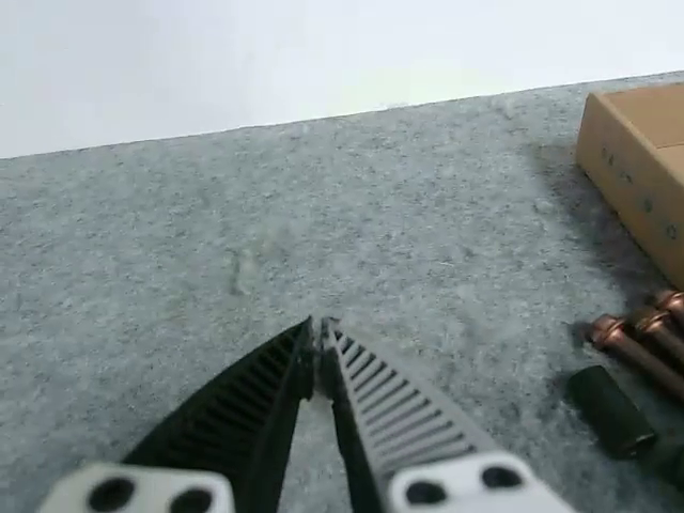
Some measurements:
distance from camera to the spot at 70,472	224 mm
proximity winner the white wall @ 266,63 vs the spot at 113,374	the spot at 113,374
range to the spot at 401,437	85 mm
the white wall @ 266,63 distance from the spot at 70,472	345 mm
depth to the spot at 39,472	226 mm
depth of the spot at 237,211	366 mm
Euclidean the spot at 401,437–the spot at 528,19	421 mm
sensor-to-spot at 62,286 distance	328 mm
